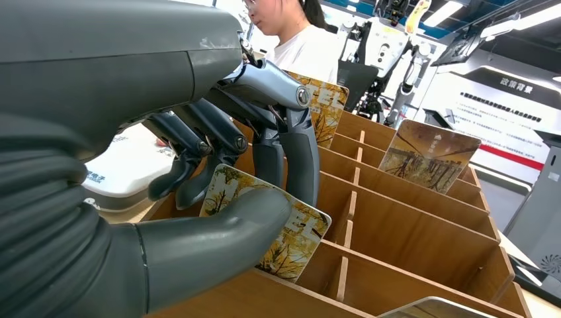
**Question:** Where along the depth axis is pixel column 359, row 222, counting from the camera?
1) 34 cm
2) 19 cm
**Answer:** 2)

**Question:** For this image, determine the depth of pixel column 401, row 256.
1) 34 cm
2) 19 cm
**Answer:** 2)

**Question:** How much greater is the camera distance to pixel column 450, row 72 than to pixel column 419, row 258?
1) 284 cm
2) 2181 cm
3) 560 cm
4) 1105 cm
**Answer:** 3)

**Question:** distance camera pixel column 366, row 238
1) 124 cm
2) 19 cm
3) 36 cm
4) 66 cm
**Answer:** 2)

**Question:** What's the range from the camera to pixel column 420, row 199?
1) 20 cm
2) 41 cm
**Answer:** 1)

